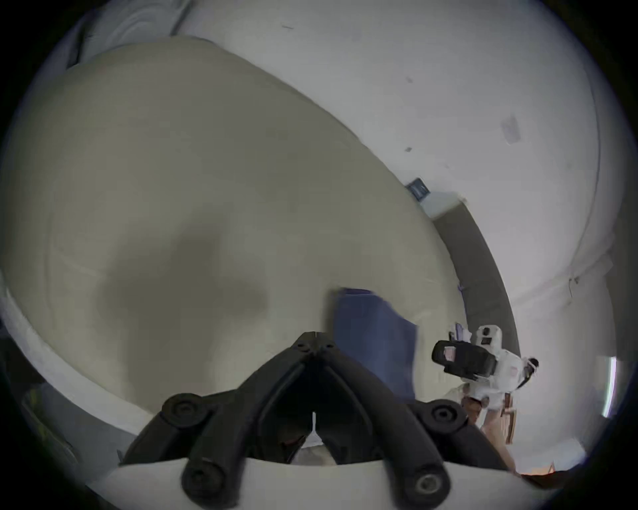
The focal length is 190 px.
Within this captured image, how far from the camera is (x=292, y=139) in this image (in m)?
0.405

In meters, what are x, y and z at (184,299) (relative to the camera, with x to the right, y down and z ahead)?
(-0.128, 0.041, 0.146)

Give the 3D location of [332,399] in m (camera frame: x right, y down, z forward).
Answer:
(0.006, 0.068, 0.072)

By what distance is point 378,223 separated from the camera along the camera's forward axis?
50.9cm

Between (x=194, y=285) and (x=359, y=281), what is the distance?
0.867 feet

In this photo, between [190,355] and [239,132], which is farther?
[239,132]

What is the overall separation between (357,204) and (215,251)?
1.225ft

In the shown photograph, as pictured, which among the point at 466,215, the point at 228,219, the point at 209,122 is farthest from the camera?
the point at 466,215

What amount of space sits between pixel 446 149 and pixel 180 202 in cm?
137.9

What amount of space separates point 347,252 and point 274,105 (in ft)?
1.647

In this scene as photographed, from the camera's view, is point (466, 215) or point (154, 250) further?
point (466, 215)

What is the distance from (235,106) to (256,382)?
0.500 metres

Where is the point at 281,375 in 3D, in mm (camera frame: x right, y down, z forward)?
(-17, 52, 70)

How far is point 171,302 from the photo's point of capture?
13.6 cm

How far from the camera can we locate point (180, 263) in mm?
156

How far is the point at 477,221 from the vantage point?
130.7 cm

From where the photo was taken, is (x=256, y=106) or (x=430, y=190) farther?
(x=430, y=190)

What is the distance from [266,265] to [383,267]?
288 mm

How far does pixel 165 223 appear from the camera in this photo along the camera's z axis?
156 mm

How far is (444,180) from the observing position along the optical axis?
1.099 m

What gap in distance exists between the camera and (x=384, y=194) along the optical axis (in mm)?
696

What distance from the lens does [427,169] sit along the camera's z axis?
3.472 feet

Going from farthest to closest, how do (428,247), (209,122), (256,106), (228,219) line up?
(428,247)
(256,106)
(209,122)
(228,219)
